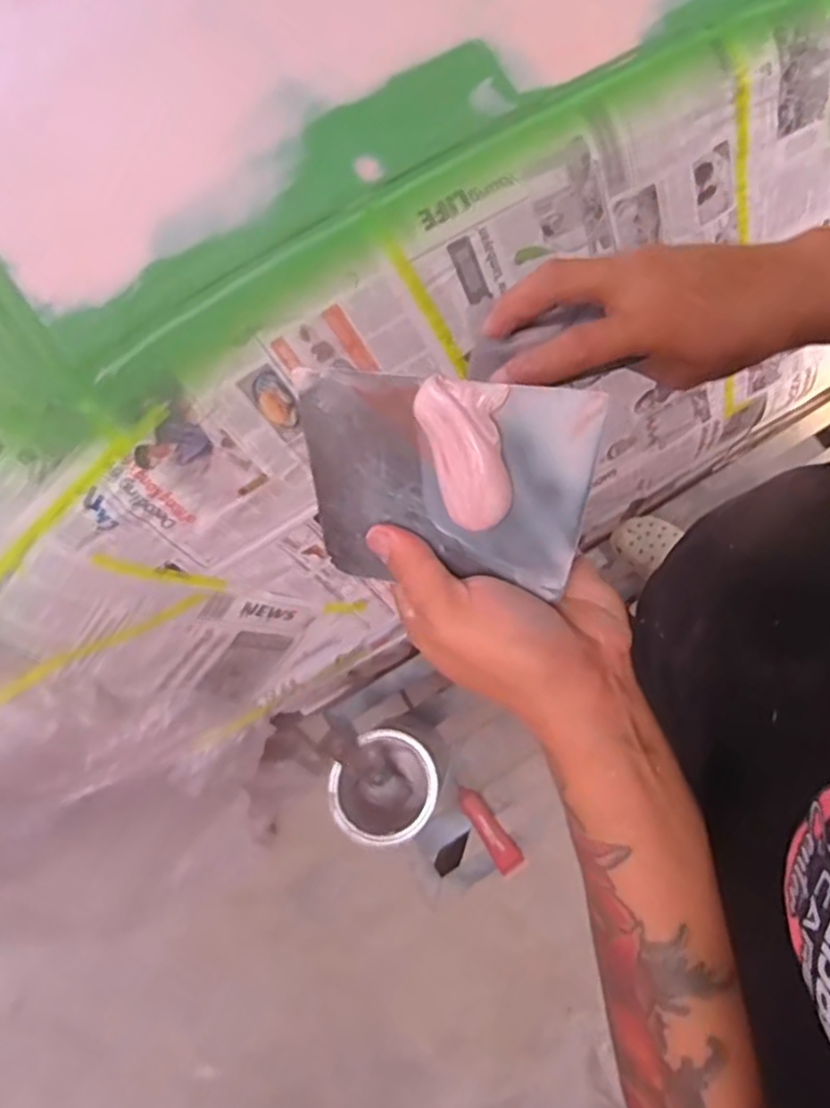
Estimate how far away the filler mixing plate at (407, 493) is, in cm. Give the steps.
Edge pixels: (299, 418), (607, 418)
True span ≈ 13.0 cm
Apparent span = 607 − 299 = 308 px
Focal length ≈ 700 px
Depth = focal length × true span ÷ apparent span = 700 × 13.0 ÷ 308 = 29.5 cm
